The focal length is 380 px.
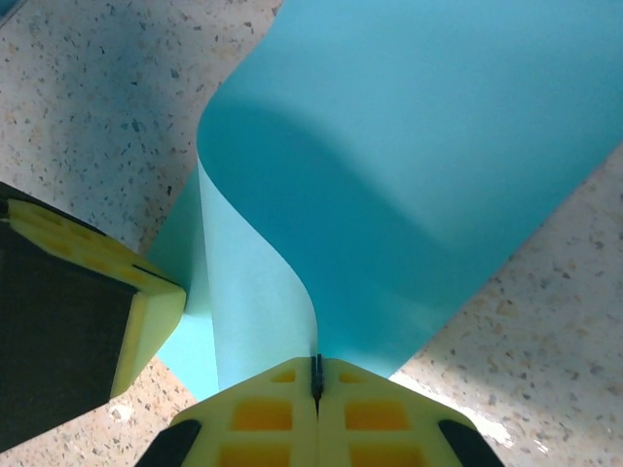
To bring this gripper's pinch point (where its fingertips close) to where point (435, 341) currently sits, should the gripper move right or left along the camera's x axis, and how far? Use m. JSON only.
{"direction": "right", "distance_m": 0.035}

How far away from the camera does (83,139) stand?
6.31 inches

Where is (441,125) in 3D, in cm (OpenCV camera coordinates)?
(3.5, -3.1, 10.4)

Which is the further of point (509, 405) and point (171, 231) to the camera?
point (171, 231)

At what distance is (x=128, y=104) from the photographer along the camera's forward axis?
0.148 metres

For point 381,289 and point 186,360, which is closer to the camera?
point 381,289

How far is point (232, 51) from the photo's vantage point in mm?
127

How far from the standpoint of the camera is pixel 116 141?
0.153 meters

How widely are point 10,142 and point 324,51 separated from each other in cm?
16.2

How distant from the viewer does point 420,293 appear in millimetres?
111

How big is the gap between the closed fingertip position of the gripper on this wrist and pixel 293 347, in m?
0.028

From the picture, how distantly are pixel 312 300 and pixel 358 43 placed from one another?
0.261ft

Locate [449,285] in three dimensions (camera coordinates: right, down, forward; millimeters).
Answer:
(39, 14, 108)

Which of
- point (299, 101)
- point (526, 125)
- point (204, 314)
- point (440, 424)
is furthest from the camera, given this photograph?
point (204, 314)

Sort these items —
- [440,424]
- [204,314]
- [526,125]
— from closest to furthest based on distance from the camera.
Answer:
[440,424]
[526,125]
[204,314]

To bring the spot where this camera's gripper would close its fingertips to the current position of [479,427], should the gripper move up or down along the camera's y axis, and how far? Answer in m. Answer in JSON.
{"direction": "down", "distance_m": 0.021}

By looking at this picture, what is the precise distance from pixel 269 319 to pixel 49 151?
0.132 meters

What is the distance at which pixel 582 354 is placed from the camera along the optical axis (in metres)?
0.097

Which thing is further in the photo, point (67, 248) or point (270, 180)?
point (270, 180)

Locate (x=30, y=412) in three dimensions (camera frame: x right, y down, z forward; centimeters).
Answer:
(-7.3, 4.5, 9.8)

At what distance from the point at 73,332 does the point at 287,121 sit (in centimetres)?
8.6

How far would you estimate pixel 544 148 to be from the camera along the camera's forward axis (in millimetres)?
96

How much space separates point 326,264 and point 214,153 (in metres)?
0.055

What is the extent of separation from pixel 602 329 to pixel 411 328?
1.87 inches

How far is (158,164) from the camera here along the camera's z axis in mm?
146

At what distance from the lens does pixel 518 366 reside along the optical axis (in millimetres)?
104

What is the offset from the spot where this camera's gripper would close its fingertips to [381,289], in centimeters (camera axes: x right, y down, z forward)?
(1.9, -1.9, 2.3)
